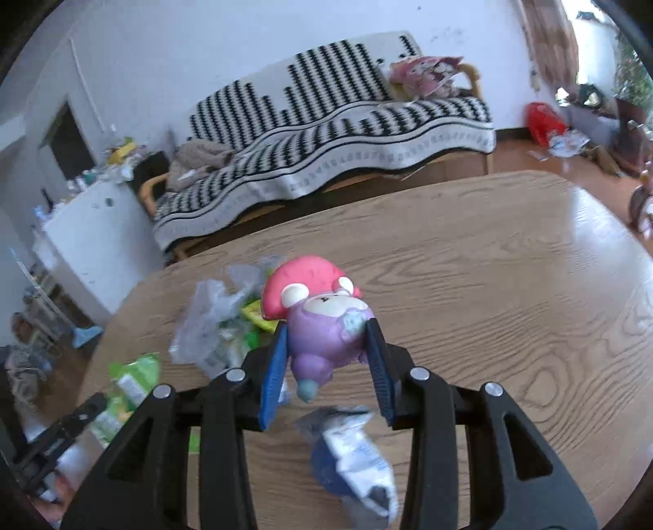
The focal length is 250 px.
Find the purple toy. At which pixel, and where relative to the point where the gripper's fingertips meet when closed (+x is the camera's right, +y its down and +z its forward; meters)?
[327, 330], offset (-0.002, -0.008, -0.019)

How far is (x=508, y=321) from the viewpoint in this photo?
0.199 meters

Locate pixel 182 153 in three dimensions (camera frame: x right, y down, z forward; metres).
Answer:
(-0.870, -0.679, 1.203)

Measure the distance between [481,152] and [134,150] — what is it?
203.4cm

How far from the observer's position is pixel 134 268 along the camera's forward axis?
1271 mm

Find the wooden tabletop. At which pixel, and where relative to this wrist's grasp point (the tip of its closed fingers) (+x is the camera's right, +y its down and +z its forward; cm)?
[510, 261], offset (22.0, -4.3, 11.6)

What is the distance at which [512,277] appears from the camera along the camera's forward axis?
0.753 feet

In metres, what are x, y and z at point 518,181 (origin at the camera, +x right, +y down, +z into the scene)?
(0.351, -0.158, 0.344)

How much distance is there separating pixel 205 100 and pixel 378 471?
1.749 m

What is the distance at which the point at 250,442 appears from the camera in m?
0.196

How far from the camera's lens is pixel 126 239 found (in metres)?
1.233

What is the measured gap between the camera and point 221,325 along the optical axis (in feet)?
0.917

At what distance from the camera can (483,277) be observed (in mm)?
247

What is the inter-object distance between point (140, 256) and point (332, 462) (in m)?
1.767

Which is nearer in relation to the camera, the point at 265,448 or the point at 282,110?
the point at 265,448

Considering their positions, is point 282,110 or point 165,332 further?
point 282,110

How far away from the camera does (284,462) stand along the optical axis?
0.174 meters

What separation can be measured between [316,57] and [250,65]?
0.409 metres

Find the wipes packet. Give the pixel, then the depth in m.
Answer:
(355, 449), 0.129 m

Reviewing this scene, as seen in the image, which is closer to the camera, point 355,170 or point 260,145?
point 355,170
